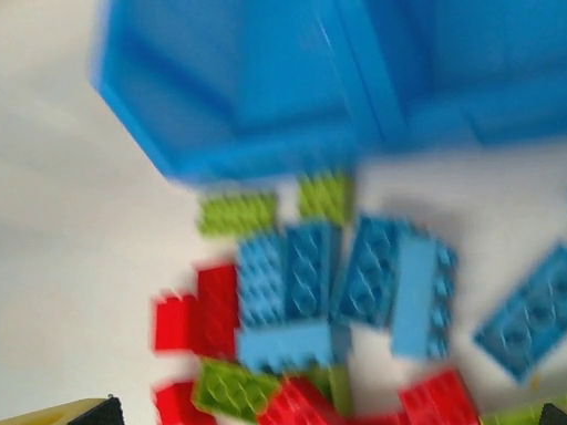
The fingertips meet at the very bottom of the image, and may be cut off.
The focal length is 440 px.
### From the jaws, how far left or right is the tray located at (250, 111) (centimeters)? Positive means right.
-6.0

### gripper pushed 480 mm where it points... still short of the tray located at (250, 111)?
No.

